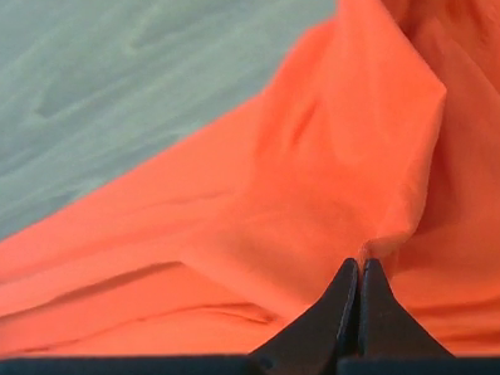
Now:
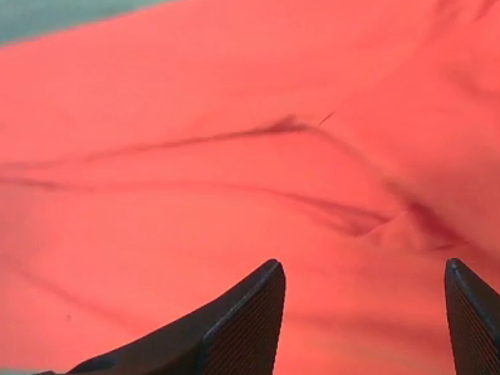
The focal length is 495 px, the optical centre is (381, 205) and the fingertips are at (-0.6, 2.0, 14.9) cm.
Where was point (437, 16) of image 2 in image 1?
[257, 160]
